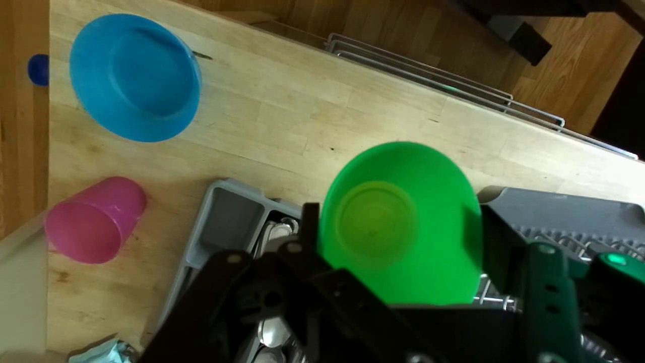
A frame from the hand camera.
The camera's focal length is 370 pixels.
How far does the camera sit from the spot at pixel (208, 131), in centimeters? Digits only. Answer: 41.6
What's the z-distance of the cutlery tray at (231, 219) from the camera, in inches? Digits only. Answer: 17.8
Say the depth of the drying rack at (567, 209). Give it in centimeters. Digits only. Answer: 43.9
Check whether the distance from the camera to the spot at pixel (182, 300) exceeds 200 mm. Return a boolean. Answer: false
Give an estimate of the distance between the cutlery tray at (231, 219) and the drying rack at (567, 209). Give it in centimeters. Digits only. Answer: 40.3
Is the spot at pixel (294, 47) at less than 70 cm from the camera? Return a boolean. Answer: true
